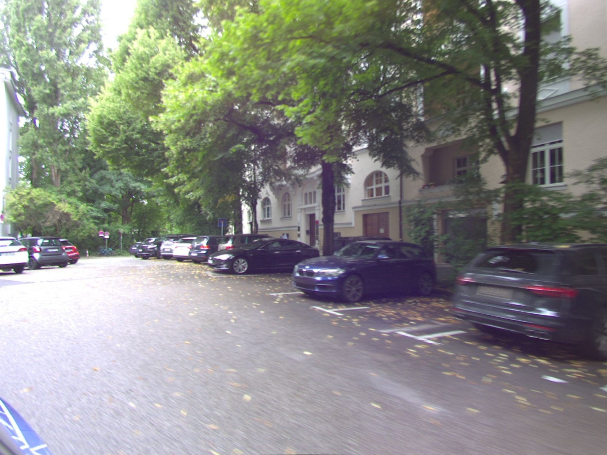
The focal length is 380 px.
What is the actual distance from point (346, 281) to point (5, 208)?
4029 centimetres

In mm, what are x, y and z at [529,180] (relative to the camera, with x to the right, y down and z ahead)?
(5282, -1061, 8771)

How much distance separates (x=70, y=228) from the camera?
38.5 metres

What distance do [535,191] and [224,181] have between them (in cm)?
962

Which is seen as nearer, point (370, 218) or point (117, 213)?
point (370, 218)

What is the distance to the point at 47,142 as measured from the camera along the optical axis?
37.8m

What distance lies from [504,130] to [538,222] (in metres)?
2.28

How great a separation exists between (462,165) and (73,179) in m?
37.2

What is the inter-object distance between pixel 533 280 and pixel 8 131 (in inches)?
1815

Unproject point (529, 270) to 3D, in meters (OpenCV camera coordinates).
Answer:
(2.80, 0.52, 4.65)

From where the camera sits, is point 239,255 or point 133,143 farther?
point 133,143

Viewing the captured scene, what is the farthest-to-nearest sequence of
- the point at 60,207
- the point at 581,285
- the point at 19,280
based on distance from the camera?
the point at 60,207
the point at 19,280
the point at 581,285

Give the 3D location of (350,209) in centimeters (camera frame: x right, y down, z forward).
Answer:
(316, -117, 2511)

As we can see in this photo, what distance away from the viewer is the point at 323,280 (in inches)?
326

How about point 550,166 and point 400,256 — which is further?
point 550,166

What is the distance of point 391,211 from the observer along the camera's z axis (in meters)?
21.6

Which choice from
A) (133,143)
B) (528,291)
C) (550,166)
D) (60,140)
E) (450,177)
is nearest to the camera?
(528,291)

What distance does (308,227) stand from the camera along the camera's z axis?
30.7 metres

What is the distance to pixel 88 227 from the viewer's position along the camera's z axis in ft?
128

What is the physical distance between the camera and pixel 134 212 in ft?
186

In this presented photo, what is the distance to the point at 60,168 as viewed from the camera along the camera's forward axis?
124 feet

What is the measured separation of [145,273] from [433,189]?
13.9 metres

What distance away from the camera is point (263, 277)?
13.7 meters
